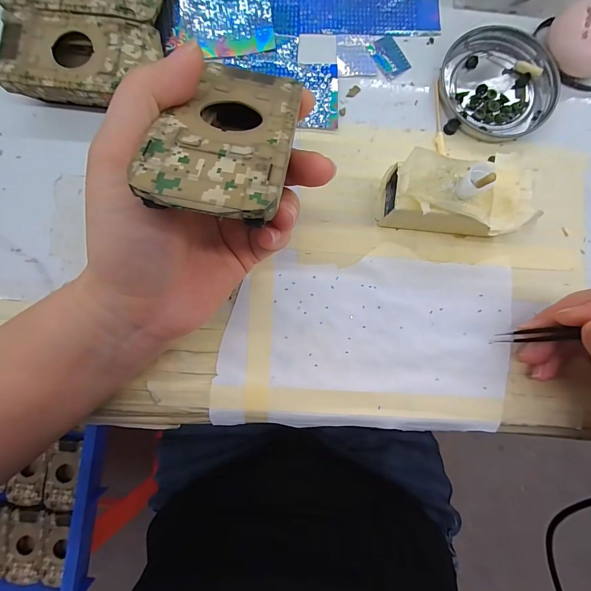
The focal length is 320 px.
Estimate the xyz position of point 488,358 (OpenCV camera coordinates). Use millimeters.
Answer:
(125, 41, 206)

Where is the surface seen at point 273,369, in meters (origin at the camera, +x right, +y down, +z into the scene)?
(-0.014, 0.047, 0.200)

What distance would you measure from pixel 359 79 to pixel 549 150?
0.139m

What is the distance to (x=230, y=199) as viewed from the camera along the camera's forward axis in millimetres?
103

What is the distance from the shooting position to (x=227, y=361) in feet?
0.659

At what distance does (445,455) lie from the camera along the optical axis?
38.48 inches

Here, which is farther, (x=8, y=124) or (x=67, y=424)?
(x=8, y=124)

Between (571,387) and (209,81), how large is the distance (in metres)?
0.267

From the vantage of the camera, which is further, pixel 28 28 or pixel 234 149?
pixel 28 28

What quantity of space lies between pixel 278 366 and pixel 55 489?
0.470m

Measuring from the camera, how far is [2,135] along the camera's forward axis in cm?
21.7

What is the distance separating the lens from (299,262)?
21.0 cm

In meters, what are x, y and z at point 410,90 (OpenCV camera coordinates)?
(0.080, -0.144, 0.223)

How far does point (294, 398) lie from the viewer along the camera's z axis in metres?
0.198

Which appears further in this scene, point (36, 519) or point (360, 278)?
point (36, 519)

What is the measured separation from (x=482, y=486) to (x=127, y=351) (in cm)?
113.0

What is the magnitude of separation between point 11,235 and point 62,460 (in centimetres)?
39.6

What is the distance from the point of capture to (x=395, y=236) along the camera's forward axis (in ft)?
0.696

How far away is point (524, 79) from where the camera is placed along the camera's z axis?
221 mm

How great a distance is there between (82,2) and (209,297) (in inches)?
8.25

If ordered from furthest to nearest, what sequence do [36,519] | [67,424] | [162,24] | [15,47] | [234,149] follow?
1. [36,519]
2. [162,24]
3. [15,47]
4. [67,424]
5. [234,149]

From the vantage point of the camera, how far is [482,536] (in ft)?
2.955

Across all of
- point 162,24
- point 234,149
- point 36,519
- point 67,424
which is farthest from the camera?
point 36,519
